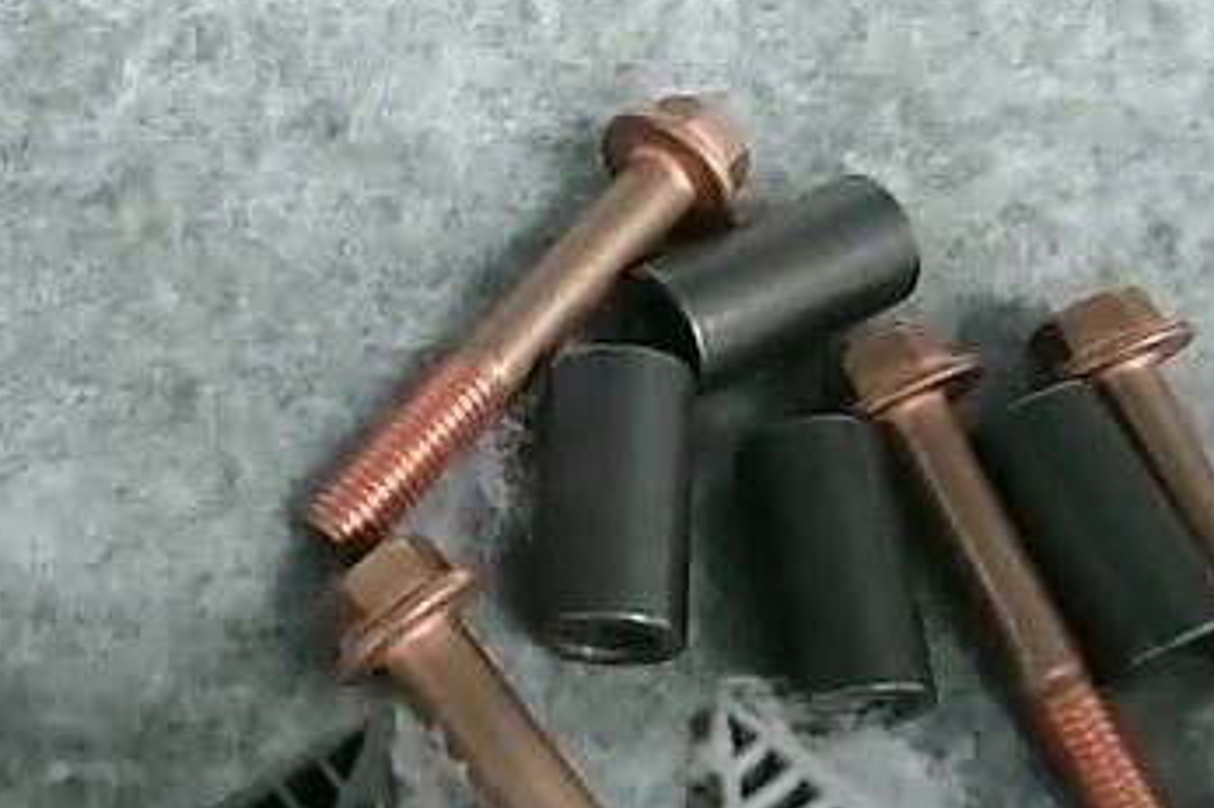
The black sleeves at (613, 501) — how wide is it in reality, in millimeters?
18 millimeters.
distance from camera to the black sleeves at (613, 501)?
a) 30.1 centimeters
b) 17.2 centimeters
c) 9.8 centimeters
b
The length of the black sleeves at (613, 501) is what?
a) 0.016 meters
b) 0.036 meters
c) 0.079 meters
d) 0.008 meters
b
